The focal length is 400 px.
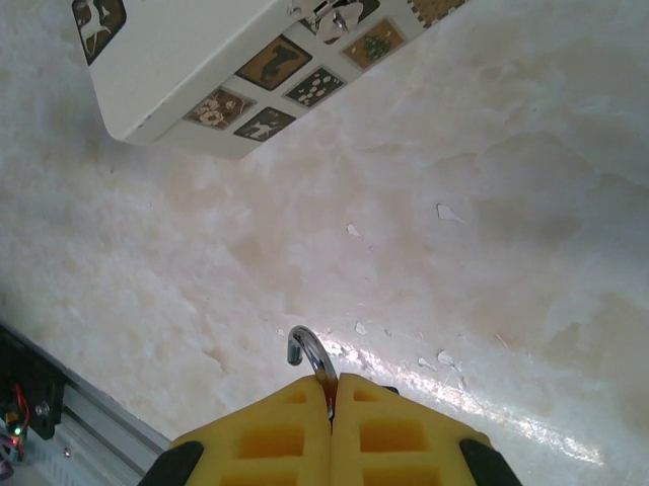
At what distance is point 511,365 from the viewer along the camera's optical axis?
184 millimetres

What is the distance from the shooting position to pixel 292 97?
213mm

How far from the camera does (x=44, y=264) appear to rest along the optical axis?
1.305 ft

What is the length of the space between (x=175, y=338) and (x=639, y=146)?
298 millimetres

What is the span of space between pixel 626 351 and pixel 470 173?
99mm

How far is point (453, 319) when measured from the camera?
0.196 m

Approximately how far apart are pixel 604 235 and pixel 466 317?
0.223 ft

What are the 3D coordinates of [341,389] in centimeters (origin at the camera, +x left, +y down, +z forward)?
(-0.3, 2.9, 8.3)

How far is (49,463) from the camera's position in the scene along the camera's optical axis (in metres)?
0.401

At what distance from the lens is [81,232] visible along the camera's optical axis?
0.361 meters

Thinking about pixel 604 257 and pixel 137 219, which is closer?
pixel 604 257

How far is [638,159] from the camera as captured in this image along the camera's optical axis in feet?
0.518

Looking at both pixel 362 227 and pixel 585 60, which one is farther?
pixel 362 227

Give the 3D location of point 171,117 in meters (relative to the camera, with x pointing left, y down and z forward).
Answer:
(0.073, -0.062, 0.188)

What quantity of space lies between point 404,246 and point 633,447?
127 millimetres

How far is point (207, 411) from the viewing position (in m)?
0.285

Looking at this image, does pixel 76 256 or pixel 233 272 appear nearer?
pixel 233 272
